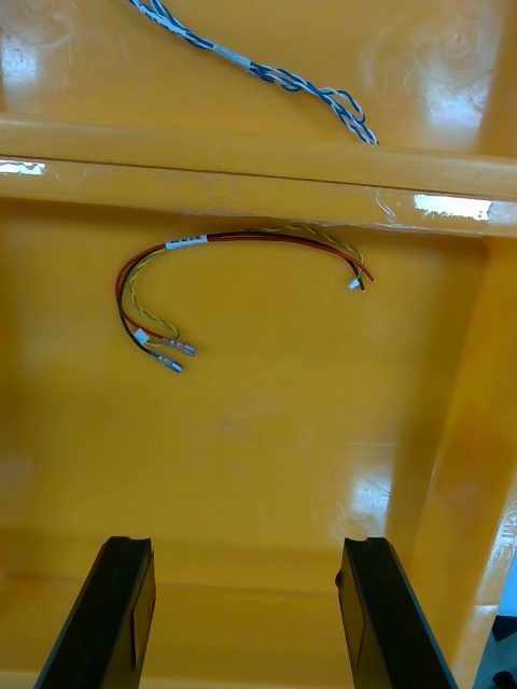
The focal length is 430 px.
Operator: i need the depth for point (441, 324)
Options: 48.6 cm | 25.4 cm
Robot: 25.4 cm
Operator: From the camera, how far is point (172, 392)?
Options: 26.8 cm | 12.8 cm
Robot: 26.8 cm
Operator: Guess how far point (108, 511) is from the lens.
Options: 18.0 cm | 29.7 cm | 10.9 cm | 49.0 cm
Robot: 29.7 cm
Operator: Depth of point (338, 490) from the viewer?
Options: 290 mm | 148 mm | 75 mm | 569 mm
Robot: 290 mm
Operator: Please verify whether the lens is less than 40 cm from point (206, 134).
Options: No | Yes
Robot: Yes
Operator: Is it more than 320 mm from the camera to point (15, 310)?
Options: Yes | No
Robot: No
